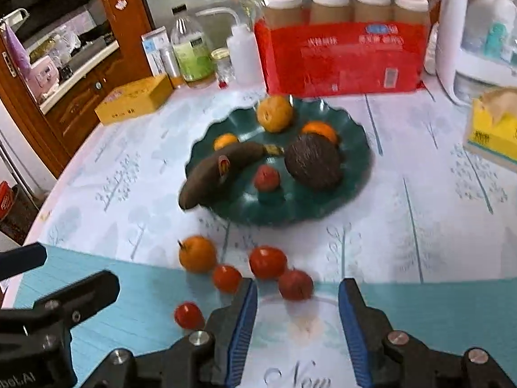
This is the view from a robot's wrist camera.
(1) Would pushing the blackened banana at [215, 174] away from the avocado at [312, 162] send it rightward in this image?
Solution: No.
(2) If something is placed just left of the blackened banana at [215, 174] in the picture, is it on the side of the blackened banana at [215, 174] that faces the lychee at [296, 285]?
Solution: No.
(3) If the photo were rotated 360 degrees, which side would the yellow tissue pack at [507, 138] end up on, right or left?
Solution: Right.
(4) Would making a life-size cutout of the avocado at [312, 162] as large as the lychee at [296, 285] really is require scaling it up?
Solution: No.
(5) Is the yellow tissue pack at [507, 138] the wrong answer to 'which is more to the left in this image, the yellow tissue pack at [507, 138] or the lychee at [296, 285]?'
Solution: Yes.
